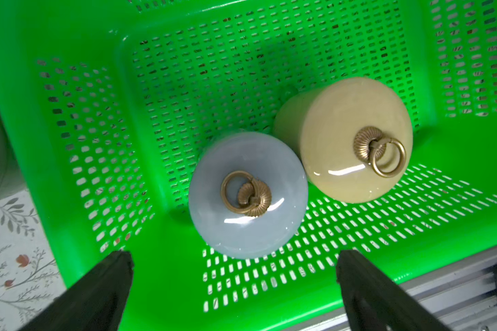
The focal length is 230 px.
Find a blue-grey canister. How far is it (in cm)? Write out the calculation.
Position in the image: (230, 231)
Opposite edges: (192, 178), (305, 213)
Size in the image = sqrt((305 - 192)^2 + (213 - 178)^2) = 118 px
Actual size ≈ 7.4 cm
Distance = focal length * actual size / size in the image = 230 * 7.4 / 118 = 14.4 cm
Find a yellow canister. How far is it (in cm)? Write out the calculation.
Position in the image: (330, 150)
Opposite edges: (316, 89), (391, 187)
Size in the image = sqrt((391 - 316)^2 + (187 - 89)^2) = 123 px
Actual size ≈ 7.6 cm
Distance = focal length * actual size / size in the image = 230 * 7.6 / 123 = 14.2 cm
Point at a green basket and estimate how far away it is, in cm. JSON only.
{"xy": [69, 36], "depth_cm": 15.8}
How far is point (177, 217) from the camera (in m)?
0.228
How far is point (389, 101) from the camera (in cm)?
15.1
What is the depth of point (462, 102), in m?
0.226
